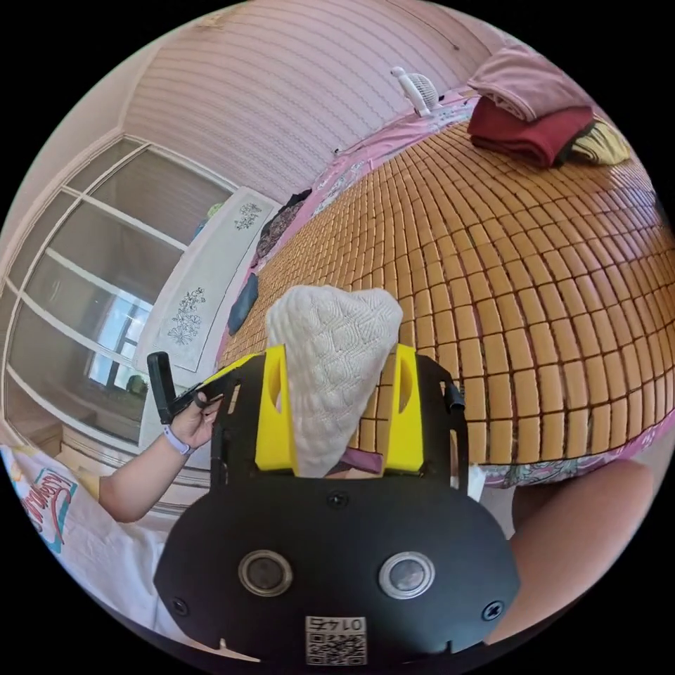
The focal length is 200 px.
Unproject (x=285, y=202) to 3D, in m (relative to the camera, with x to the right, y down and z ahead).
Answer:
(-0.536, -1.395, 1.620)

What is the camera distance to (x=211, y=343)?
111.0 cm

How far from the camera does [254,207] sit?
1.46 metres

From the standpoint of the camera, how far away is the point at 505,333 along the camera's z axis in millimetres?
142

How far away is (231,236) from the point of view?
4.259 feet

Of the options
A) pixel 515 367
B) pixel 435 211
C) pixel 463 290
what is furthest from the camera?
pixel 435 211

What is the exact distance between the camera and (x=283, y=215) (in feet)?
3.55

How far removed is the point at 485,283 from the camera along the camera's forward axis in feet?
0.56

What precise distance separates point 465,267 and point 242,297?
97.8 cm

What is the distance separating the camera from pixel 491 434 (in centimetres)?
12.5

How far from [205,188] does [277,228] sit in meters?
1.30

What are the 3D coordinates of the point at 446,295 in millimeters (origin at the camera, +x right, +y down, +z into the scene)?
(121, -54, 201)

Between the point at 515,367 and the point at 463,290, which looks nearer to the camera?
the point at 515,367

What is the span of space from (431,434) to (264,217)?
78.32 inches

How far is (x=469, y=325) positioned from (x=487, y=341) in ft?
0.08

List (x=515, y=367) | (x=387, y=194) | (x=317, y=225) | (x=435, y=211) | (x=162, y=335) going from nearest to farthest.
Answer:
(x=515, y=367) < (x=435, y=211) < (x=387, y=194) < (x=317, y=225) < (x=162, y=335)

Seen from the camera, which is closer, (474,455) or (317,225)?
(474,455)

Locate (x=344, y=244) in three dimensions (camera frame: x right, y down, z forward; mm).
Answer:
(11, -235, 435)

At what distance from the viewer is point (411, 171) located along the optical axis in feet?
1.17

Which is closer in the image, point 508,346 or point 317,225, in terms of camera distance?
point 508,346

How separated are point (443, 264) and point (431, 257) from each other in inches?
0.94

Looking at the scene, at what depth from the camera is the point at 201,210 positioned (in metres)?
1.38

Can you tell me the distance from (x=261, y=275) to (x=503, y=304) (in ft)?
3.49
